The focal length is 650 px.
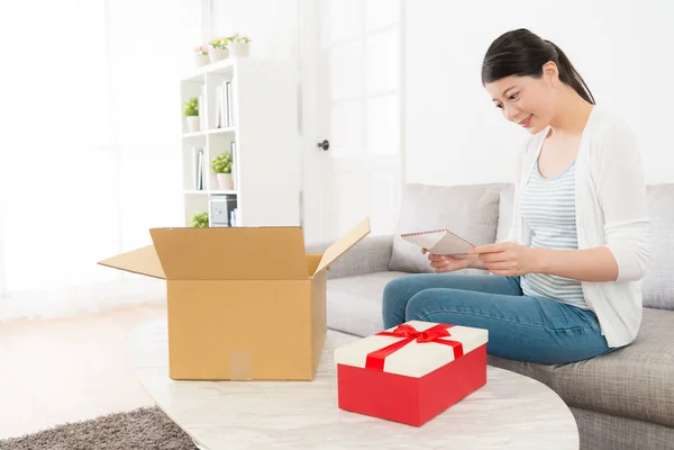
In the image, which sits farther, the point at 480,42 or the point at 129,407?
the point at 480,42

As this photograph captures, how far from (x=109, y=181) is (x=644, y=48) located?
3261mm

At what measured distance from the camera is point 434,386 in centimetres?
102

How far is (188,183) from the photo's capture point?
14.4 feet

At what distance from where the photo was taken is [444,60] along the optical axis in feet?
9.93

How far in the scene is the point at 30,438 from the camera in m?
1.99

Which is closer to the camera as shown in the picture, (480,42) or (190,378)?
(190,378)

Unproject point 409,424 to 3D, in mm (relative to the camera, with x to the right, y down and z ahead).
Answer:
(111, 305, 999)

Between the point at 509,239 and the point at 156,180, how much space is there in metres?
3.17

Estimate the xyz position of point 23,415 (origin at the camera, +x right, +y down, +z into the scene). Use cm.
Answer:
(-108, 66, 226)

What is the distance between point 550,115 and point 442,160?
1583mm

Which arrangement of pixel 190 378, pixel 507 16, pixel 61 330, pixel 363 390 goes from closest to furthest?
pixel 363 390 → pixel 190 378 → pixel 507 16 → pixel 61 330

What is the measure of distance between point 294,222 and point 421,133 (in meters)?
1.12

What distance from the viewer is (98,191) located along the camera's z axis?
4.21 m

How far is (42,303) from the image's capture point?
13.0ft

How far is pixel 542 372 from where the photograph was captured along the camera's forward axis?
150 cm

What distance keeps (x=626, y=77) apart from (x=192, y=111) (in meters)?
2.75

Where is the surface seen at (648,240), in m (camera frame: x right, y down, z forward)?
(0.65, 0.03, 1.36)

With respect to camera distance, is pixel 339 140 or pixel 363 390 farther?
pixel 339 140

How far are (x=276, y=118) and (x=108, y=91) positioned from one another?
3.91 ft

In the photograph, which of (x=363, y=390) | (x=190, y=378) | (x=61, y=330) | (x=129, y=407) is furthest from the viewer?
(x=61, y=330)

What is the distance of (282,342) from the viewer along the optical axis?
3.94ft

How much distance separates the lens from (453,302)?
1460mm
